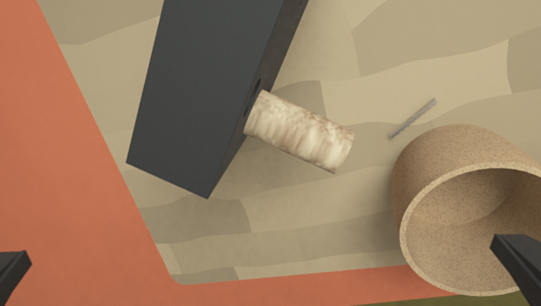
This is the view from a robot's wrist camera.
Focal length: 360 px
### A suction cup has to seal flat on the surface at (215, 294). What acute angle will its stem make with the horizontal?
90°.

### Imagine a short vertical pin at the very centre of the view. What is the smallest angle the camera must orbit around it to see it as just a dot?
27°.

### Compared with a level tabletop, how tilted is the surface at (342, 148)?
30°.

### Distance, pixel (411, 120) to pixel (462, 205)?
10 cm.

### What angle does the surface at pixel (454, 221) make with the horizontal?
1°.

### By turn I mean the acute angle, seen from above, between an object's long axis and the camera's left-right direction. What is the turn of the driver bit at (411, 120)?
49°.

